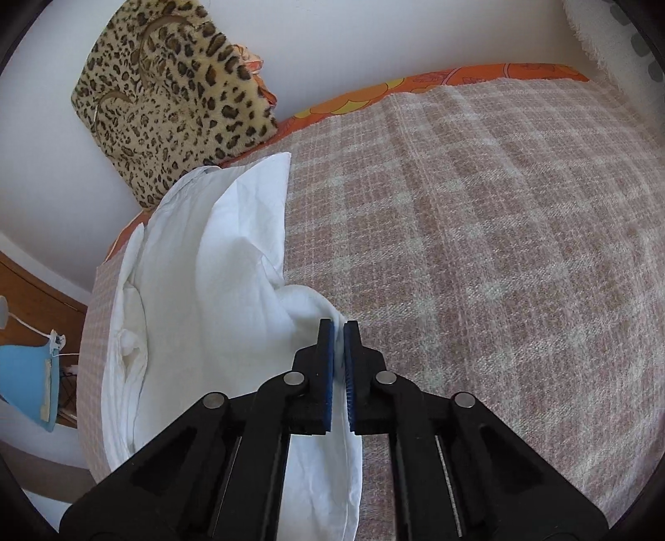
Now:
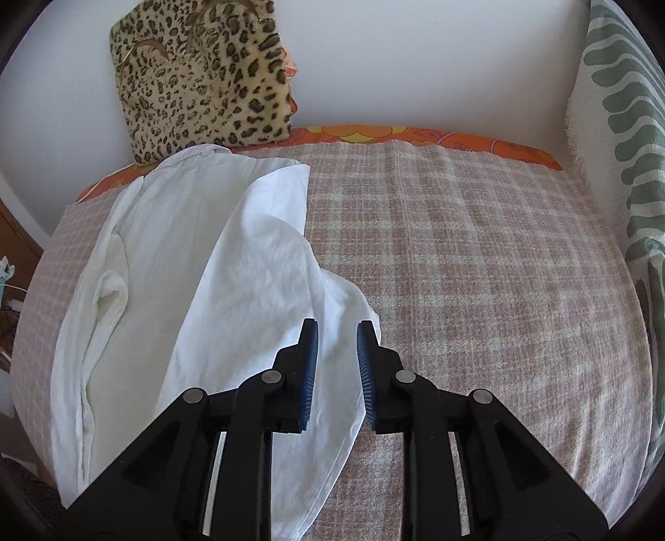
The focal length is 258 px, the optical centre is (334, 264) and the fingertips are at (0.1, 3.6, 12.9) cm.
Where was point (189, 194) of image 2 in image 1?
[185, 226]
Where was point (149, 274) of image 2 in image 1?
[163, 319]
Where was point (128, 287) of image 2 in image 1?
[145, 340]
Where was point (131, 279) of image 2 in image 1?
[149, 328]
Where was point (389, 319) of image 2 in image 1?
[429, 332]
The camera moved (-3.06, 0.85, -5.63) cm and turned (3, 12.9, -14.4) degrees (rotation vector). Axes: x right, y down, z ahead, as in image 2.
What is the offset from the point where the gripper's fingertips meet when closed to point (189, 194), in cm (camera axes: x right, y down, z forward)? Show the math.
In image 1: (185, 226)
Lens distortion: large, but it mostly cancels out here
With the camera's turn undone = (185, 226) rotated by (-3, -12.9, 14.4) degrees = (113, 185)
Shift in x = 113 - 189 = -76 px
Pixels from centre = 113 - 334 = -221 px
Depth = (focal length * move right - pixels from centre * move ahead) / shift = (258 * (-3.06) - (-221) * (-5.63)) / (-76) = (-789.48 - 1244.23) / (-76) = -2033.71 / (-76) = 26.8 cm
Right of the camera ~ -17.6 cm
Down from the camera ~ -8.3 cm
Offset = (right, down, depth) - fingertips = (-17.6, -8.3, 26.8) - (0.1, 3.6, 12.9) = (-17.7, -11.9, 13.9) cm
Between the fingers? no
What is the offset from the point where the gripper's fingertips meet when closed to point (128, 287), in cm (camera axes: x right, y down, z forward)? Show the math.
In image 1: (145, 340)
Lens distortion: too large to triangulate
Depth ~ 20.6 cm
Right of the camera ~ -21.8 cm
Down from the camera ~ 2.5 cm
Offset = (right, down, depth) - fingertips = (-21.8, 2.5, 20.6) - (0.1, 3.6, 12.9) = (-21.9, -1.1, 7.7) cm
Between the fingers? no
